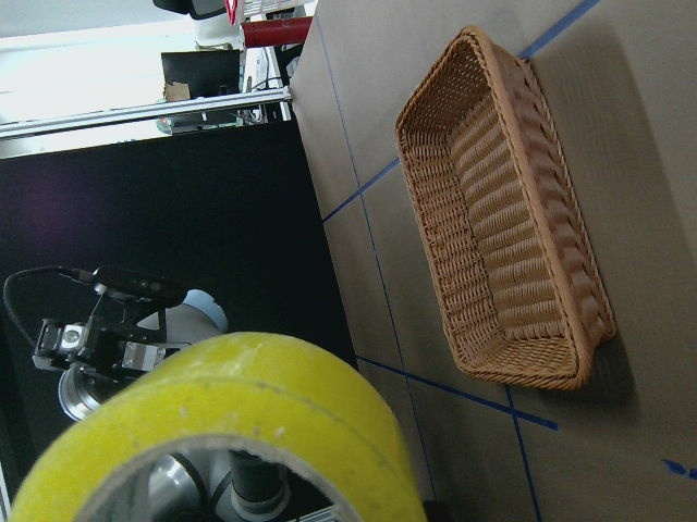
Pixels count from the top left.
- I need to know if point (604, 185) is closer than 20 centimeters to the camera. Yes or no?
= no
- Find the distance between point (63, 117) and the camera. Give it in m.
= 1.282
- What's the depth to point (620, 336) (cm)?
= 45.6
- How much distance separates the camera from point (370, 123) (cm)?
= 93.0
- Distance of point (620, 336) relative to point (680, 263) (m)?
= 0.100
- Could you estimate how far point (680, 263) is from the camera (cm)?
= 38.2
